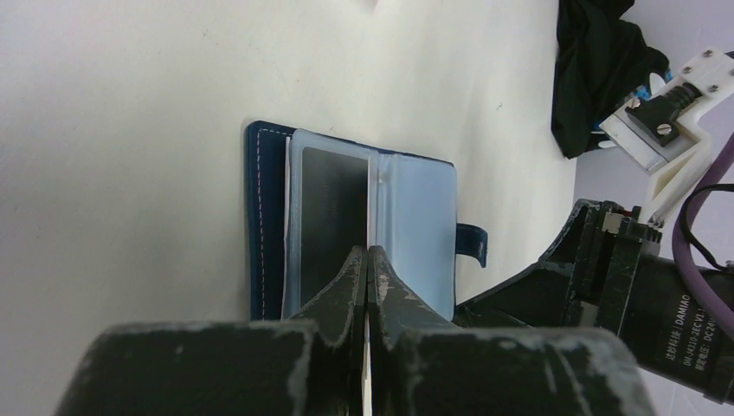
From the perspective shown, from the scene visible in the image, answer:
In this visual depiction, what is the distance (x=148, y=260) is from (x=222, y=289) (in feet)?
0.090

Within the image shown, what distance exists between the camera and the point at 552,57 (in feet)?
1.742

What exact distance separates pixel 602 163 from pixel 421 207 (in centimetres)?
68.2

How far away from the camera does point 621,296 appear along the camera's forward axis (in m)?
0.167

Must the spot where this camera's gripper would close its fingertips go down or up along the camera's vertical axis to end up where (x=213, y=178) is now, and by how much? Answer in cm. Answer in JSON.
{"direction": "up", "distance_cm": 2.9}

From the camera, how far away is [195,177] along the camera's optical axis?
12.4cm

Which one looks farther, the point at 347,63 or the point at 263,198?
the point at 347,63

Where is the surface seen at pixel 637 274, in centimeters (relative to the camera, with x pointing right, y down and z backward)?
(12.3, 3.0, -17.2)

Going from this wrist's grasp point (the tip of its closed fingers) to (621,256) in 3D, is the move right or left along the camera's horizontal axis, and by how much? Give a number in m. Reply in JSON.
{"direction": "right", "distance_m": 0.116}

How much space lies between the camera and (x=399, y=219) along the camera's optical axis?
203 mm

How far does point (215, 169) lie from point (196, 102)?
0.023m

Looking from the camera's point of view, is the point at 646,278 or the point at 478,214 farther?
the point at 478,214

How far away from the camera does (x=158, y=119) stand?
11.5cm

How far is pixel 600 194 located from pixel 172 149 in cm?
77.5

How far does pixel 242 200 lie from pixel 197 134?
28 millimetres

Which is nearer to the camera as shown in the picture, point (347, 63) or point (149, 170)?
point (149, 170)

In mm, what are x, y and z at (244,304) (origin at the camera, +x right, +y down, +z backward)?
(-47, 35, -138)

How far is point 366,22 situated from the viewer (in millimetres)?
197

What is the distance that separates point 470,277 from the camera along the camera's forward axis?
299 mm

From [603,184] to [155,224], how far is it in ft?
2.600

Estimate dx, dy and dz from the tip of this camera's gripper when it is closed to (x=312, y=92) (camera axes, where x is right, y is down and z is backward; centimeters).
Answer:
(-2.5, -7.1, -1.7)

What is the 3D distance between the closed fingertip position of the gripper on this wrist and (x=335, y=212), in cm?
2.7

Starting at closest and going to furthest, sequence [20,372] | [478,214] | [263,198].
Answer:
[20,372] → [263,198] → [478,214]

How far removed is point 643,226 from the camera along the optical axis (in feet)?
0.549

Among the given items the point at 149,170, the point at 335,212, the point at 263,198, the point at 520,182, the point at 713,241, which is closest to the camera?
the point at 149,170

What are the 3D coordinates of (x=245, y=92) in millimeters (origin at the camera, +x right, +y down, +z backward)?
(-48, -44, -139)

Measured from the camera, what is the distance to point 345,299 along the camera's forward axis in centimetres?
9.1
